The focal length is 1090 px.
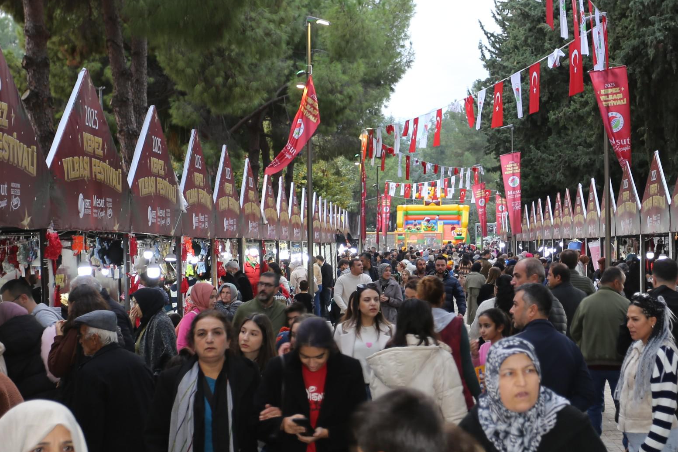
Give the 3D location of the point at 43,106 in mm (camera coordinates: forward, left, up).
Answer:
(14667, 3814, 1552)

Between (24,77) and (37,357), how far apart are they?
26113 millimetres

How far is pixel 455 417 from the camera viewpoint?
228 inches

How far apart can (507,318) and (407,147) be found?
25.4 m

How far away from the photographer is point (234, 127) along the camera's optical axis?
37.3 m

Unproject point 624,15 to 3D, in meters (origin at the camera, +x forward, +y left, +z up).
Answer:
(27.81, -7.37, 5.45)

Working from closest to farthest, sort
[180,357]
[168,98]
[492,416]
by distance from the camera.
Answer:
1. [492,416]
2. [180,357]
3. [168,98]

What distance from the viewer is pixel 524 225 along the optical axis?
47286mm

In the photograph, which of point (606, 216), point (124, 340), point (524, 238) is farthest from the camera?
point (524, 238)

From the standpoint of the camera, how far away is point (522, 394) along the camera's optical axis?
12.4 feet

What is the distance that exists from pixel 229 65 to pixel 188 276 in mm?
8327

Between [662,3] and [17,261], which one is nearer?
[17,261]

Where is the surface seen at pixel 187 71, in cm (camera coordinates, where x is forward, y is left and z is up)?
(2951, 397, 407)

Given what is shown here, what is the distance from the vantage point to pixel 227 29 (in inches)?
602

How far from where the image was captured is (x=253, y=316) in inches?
269

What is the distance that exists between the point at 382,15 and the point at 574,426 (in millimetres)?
43038

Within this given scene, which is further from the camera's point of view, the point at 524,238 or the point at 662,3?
the point at 524,238

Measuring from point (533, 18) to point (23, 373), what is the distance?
110 feet

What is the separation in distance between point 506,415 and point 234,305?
7.86 m

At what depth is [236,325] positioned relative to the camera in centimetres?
795

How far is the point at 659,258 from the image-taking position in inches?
299

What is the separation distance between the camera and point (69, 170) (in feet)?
34.8

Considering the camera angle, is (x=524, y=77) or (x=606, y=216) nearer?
(x=606, y=216)
